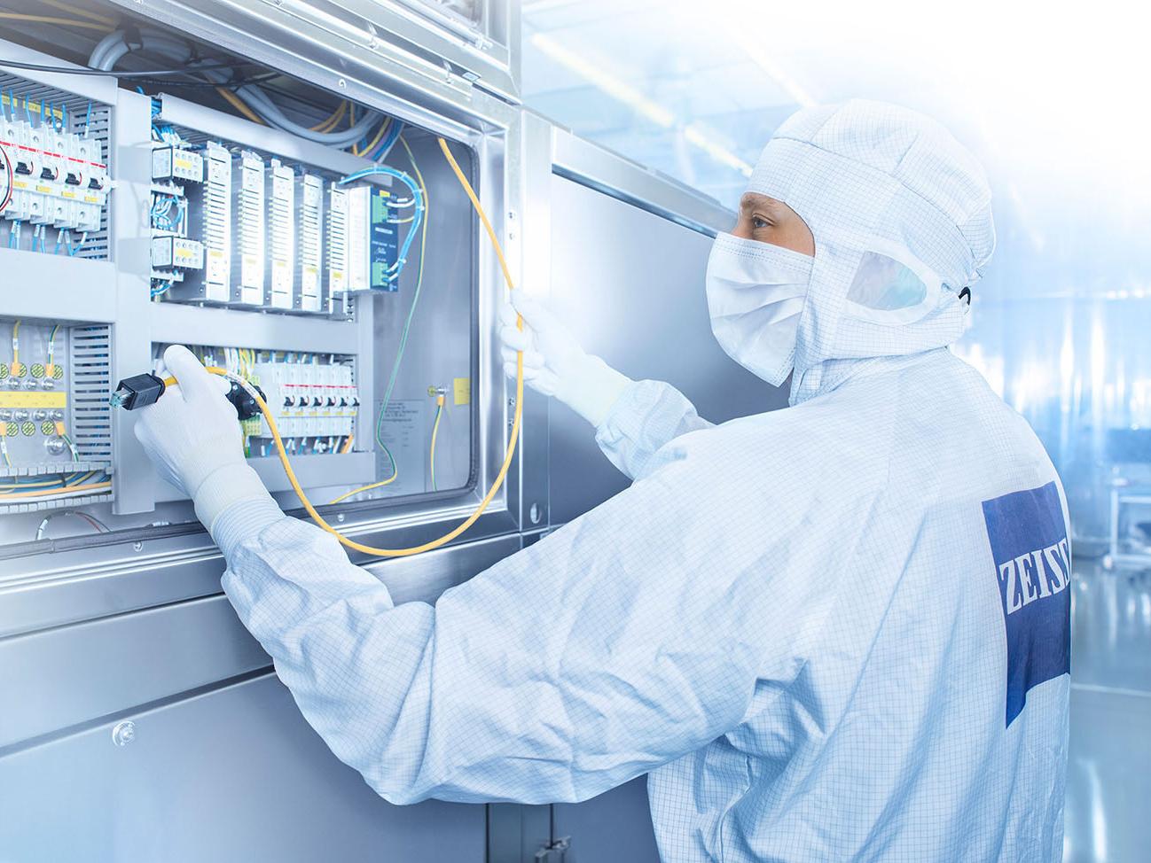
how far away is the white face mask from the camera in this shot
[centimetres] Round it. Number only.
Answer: 125
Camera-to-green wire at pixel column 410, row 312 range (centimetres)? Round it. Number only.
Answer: 137
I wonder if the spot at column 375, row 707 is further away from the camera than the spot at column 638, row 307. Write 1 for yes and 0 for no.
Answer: 0
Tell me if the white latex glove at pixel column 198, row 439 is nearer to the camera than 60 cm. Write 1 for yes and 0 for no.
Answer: 0
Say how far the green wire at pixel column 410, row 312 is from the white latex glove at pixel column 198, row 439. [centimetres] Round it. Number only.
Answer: 41
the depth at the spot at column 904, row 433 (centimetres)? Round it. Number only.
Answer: 105
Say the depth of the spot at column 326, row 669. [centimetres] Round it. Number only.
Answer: 96
